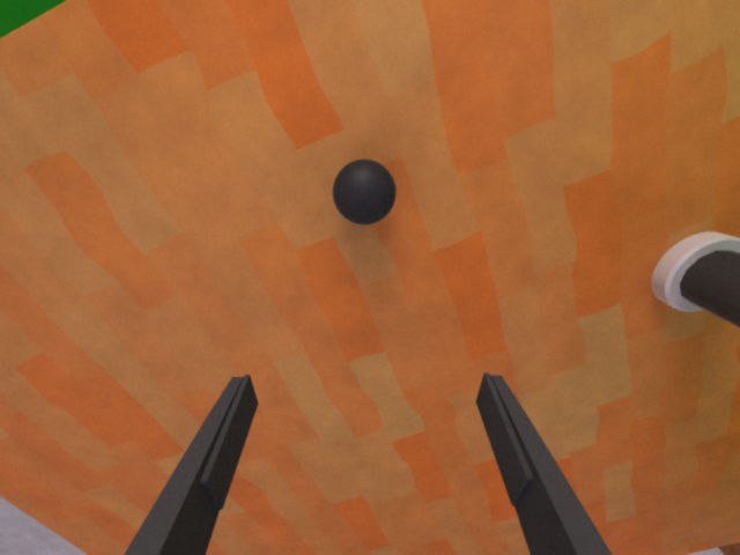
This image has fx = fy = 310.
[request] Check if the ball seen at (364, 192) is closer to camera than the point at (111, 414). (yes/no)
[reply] yes
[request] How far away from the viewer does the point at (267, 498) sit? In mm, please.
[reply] It's about 497 millimetres away.
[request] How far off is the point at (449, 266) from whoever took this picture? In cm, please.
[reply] It's 33.9 centimetres away.
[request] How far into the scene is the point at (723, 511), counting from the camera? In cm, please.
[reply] The depth is 55.6 centimetres.
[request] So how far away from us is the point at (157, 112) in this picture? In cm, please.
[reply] It's about 27.0 centimetres away.
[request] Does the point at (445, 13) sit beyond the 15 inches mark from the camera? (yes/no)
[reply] no
